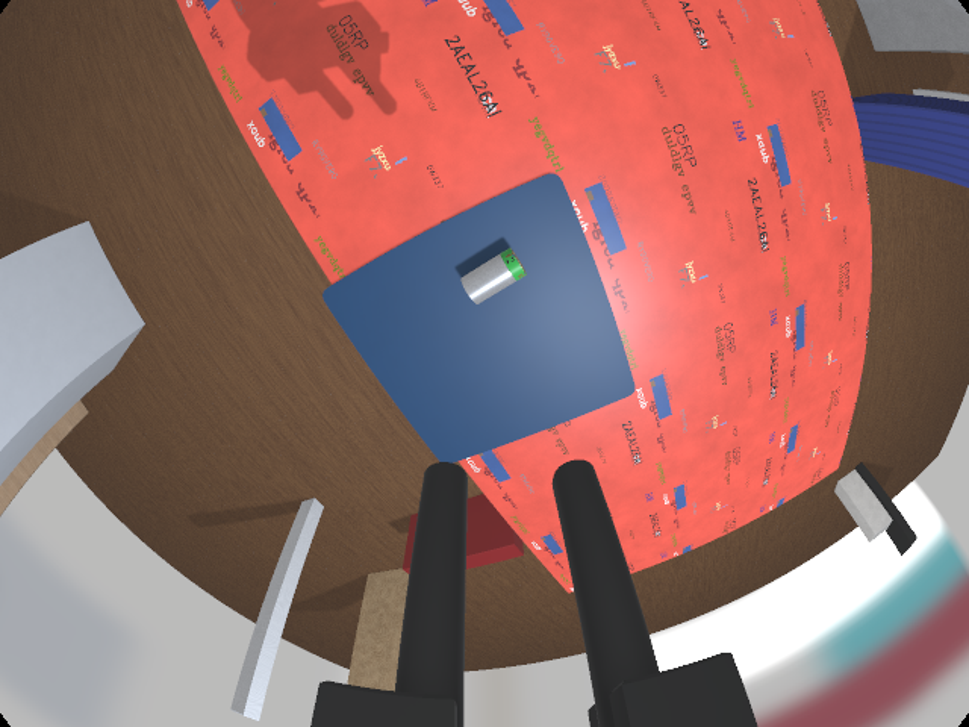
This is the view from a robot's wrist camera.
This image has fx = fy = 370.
What move in the plane normal to the approach direction makes the tool tip face the surface at (698, 100) head-on? Tell me briefly. Answer: Shift 232 millimetres right and 208 millimetres up.
Which is closest to the pincers, the surface at (719, 323) or the battery? Tell me briefly. Answer: the battery
In the approach direction, what's the distance between the fingertips and the surface at (698, 100)? Tell me briefly. Answer: 300 millimetres from the fingertips.
How distant is the surface at (497, 394) from the gripper fingertips? Tell me briefly. Answer: Estimated at 364 millimetres.
